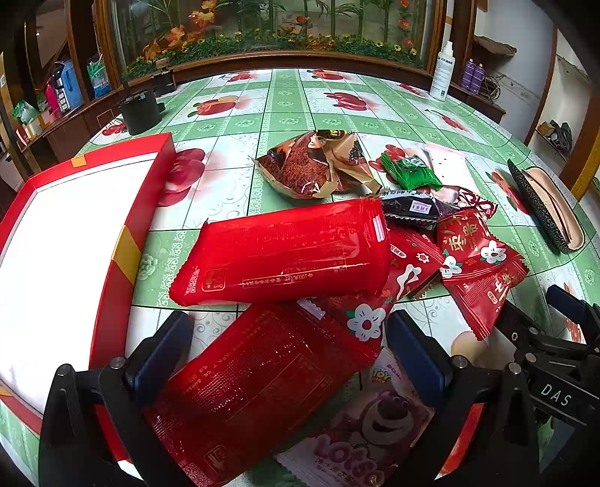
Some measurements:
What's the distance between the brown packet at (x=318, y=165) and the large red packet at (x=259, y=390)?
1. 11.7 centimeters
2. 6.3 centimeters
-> 1
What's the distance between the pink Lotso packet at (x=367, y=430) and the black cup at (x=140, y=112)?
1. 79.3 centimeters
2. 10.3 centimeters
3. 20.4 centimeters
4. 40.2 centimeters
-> 4
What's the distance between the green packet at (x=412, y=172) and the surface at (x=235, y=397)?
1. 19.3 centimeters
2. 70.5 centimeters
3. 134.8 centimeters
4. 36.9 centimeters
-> 1
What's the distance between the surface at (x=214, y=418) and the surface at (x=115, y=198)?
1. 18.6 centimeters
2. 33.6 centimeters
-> 1
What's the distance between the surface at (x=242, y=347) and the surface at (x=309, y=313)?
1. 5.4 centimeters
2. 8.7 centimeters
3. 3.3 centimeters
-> 3
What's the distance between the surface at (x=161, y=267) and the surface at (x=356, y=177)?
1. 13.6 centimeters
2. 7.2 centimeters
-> 1
